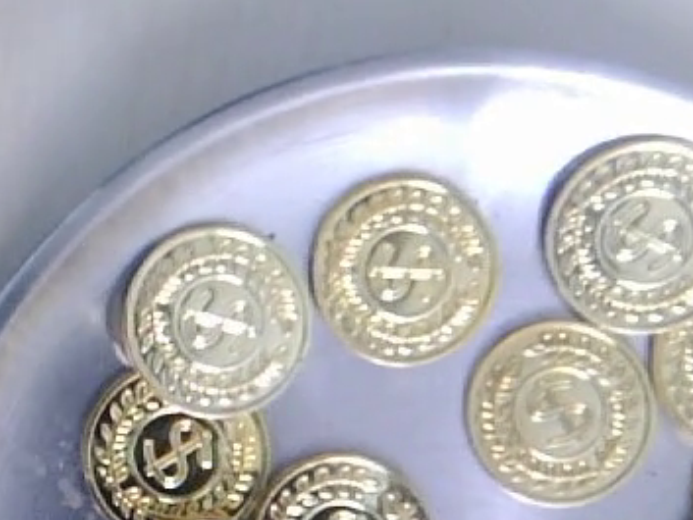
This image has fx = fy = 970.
**Does the gold coin seen at [560, 409] fit in 1.9cm of space side to side? Return a boolean.**
false

